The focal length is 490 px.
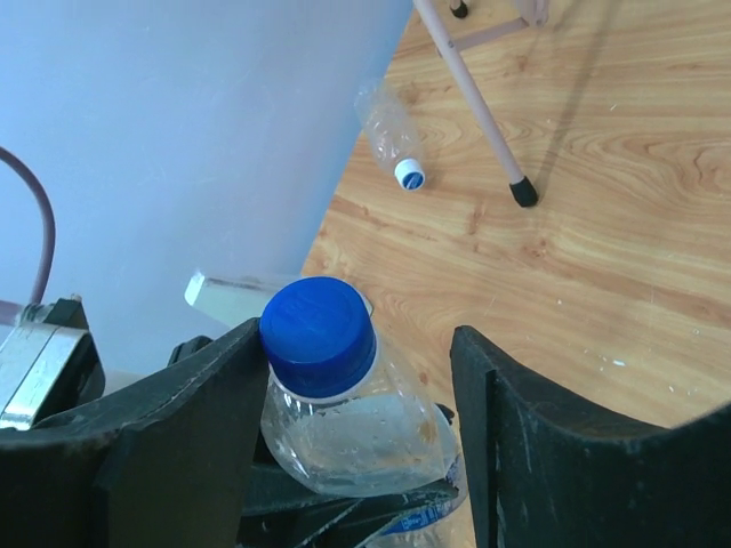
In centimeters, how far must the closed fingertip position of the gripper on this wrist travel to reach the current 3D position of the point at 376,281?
46.0

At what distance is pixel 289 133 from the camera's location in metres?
0.74

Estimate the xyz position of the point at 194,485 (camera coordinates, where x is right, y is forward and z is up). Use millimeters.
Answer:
(-31, 91, -39)

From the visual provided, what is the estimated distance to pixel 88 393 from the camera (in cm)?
18.4

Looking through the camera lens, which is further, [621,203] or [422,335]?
[422,335]

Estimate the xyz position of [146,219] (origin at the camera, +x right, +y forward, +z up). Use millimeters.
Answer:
(-300, 680, 74)

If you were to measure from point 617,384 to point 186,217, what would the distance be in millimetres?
587

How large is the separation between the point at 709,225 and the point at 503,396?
1.043 feet

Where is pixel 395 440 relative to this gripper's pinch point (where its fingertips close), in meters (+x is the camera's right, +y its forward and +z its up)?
(0.013, 0.023, -0.041)

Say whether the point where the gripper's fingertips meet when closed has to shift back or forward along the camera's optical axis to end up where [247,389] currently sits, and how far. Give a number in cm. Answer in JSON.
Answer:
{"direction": "back", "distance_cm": 2.5}

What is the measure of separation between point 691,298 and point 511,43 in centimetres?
35.9

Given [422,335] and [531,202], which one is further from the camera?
[422,335]

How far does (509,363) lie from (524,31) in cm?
53.2

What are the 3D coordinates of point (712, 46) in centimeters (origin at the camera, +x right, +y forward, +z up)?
(26.1, 35.7, 17.1)

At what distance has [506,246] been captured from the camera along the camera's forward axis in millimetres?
458

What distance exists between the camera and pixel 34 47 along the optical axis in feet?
1.89

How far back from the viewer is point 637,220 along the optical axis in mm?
363

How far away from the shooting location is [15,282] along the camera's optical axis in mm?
628

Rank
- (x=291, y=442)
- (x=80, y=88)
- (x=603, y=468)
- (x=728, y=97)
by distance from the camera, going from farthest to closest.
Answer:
(x=80, y=88)
(x=728, y=97)
(x=291, y=442)
(x=603, y=468)

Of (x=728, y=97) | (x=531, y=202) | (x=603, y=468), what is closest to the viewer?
(x=603, y=468)

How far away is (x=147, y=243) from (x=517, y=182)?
50.9 cm

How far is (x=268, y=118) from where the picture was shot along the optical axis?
72.1 cm

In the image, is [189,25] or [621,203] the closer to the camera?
[621,203]

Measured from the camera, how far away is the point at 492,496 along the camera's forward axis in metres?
0.09

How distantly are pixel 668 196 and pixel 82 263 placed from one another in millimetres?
672

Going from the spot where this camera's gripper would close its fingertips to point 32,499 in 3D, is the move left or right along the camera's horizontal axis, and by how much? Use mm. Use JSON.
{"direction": "left", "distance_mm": 35}

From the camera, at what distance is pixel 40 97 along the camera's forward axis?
591 millimetres
